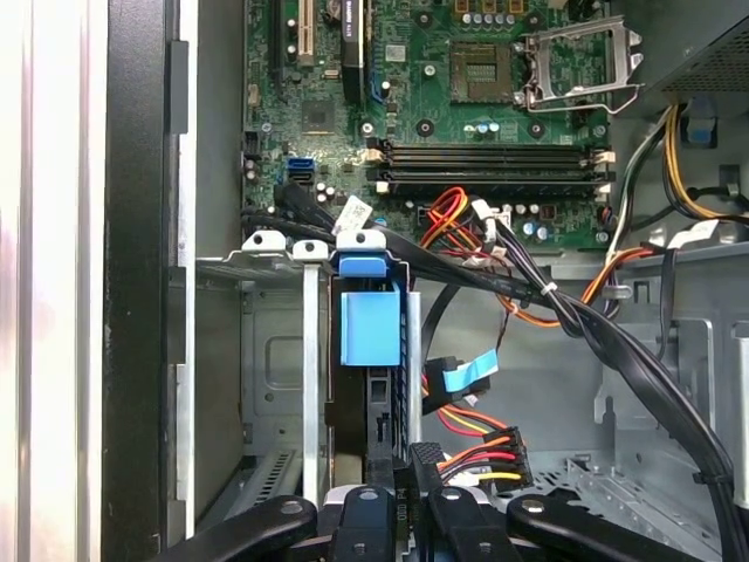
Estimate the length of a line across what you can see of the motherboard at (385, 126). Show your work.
Real size ~ 24.2 cm
Endpoints: (245, 126), (606, 126)
Apparent size = 606 - 245 = 361 px
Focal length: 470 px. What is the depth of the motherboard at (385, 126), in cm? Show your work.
Distance from the camera = focal length * real size / apparent size = 470 * 24.2 / 361 = 31.5 cm
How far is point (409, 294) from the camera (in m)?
0.175
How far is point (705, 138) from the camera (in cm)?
32.4
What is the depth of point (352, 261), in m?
0.162
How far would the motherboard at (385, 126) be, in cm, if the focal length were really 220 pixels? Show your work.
Distance from the camera = focal length * real size / apparent size = 220 * 24.2 / 361 = 14.7 cm
